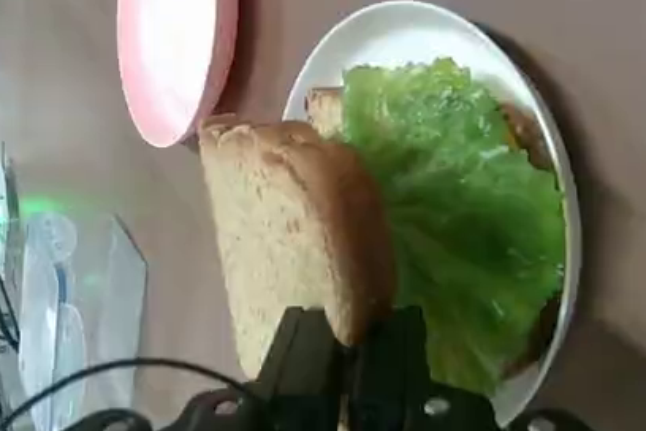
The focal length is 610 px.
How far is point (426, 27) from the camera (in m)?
0.25
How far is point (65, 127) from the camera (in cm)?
79.7
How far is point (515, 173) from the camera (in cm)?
18.4
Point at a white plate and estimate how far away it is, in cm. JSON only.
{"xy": [393, 34], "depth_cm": 26.7}
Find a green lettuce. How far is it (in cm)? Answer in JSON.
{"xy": [474, 213], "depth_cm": 19.8}
